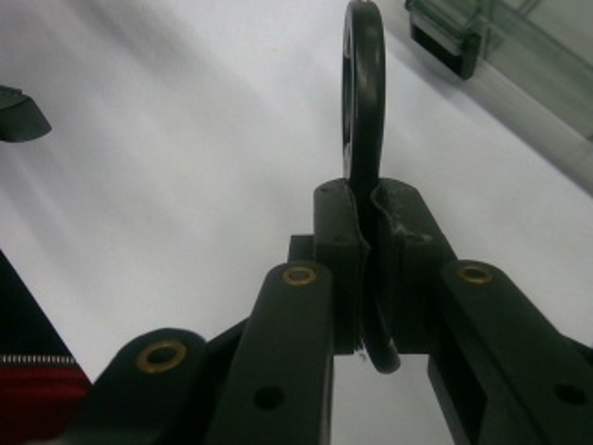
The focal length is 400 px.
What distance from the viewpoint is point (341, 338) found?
0.275 feet

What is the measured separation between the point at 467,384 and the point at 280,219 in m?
0.112

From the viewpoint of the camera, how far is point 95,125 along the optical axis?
0.688 ft

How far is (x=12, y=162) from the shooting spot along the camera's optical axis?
0.231 meters

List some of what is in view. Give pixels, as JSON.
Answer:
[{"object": "black ring", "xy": [364, 102]}]

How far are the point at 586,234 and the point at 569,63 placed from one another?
5.8cm

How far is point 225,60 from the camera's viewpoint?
182mm

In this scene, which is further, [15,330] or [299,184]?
[15,330]

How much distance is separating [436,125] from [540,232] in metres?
0.052

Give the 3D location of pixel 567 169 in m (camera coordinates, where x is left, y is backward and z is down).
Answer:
(-0.091, -0.127, -0.018)

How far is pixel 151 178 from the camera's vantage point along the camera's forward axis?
0.194 m

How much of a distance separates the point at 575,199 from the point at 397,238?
8.8 centimetres

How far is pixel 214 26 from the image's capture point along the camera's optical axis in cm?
18.6

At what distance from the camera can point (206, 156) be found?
0.183m

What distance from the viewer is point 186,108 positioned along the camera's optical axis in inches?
7.44

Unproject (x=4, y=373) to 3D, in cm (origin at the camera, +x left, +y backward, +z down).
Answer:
(16.4, -24.2, 8.6)

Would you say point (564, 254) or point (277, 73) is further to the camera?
point (277, 73)
